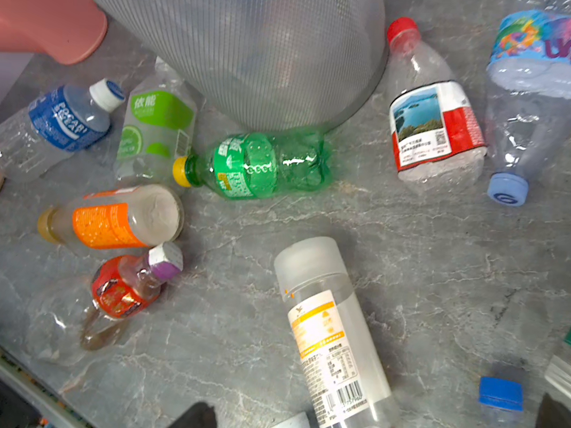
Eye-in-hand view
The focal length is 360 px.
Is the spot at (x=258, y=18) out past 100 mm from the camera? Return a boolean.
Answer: true
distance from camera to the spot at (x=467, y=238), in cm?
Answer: 29.1 cm
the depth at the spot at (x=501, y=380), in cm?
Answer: 22.5 cm
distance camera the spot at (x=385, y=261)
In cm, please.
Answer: 32.0 cm
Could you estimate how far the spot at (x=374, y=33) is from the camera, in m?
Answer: 0.343 m
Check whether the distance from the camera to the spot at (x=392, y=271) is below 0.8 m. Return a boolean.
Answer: true
